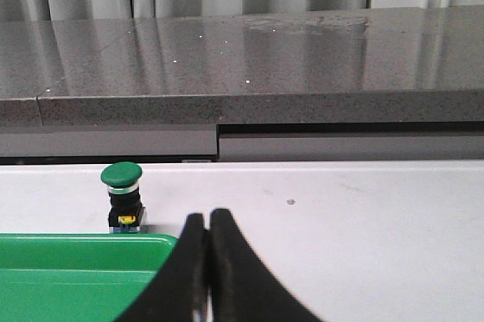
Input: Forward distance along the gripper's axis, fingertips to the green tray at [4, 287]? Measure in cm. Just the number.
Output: 20.1
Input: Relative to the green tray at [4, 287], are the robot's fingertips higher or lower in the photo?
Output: Higher.
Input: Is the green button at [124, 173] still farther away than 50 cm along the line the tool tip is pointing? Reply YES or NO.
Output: NO.
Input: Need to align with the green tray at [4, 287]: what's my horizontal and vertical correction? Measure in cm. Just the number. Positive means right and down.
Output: -17.8, +19.1
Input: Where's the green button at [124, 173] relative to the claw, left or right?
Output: left
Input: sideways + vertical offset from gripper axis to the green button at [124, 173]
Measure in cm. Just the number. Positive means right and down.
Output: -8.0, +10.8
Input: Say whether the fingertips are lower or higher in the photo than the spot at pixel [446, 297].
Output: Higher.
